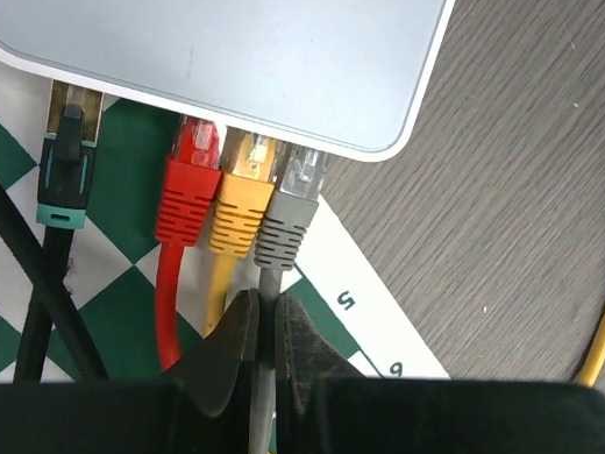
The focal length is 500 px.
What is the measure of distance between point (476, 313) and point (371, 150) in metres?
0.088

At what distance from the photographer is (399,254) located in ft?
0.553

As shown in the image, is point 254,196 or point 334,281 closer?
point 254,196

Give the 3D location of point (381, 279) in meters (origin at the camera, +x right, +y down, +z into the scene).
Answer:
(0.026, 0.018, 0.169)

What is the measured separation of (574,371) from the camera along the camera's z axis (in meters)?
0.214

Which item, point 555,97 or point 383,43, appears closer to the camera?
point 383,43

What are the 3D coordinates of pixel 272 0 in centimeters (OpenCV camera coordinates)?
(-0.7, -5.0, 11.2)

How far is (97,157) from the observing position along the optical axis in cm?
12.8

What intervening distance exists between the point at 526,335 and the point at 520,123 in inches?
3.27

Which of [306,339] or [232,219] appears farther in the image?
[232,219]

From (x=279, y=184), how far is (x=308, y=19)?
0.041 m

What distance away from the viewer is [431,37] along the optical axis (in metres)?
0.126

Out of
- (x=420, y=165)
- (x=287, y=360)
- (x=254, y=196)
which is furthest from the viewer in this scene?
(x=420, y=165)

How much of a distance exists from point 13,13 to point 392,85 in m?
0.087

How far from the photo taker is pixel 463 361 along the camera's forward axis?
19.1 cm

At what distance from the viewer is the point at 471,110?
0.162 meters

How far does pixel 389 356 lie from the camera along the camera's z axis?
178mm

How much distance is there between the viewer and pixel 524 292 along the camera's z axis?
0.628 ft

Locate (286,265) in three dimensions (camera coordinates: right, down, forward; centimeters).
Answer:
(-0.5, 1.1, 14.1)

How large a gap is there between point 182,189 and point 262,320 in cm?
4.1

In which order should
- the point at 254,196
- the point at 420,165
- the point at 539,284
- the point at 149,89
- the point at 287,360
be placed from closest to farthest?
the point at 287,360 < the point at 149,89 < the point at 254,196 < the point at 420,165 < the point at 539,284

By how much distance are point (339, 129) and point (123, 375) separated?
97 millimetres

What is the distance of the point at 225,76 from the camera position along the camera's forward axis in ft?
0.376
